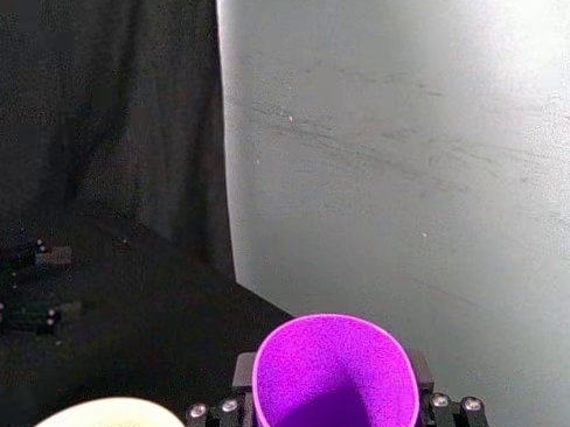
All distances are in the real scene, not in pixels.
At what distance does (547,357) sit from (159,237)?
0.647m

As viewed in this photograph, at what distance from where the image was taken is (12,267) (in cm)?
46.5

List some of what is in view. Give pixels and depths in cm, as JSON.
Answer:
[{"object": "cup", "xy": [332, 382], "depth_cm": 16.5}]

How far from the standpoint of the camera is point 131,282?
2.186ft

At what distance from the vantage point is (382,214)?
2.701 feet

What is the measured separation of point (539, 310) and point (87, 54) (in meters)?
0.880

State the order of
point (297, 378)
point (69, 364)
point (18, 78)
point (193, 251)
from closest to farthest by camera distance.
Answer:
point (297, 378)
point (69, 364)
point (18, 78)
point (193, 251)

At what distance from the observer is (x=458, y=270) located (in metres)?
0.753

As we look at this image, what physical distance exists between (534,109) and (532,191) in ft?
0.384

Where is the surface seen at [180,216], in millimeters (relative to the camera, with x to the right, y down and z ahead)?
(-233, 6, 1039)

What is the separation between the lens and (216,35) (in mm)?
880

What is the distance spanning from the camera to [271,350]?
15.3 centimetres

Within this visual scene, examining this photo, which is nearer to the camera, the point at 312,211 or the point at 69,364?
the point at 69,364

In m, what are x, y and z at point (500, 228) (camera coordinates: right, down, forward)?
(0.327, 0.022, 0.688)

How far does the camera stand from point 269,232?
1.050 metres

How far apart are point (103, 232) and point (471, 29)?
2.183 feet

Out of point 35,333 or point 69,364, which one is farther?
point 69,364

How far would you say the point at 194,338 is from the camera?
0.572 metres
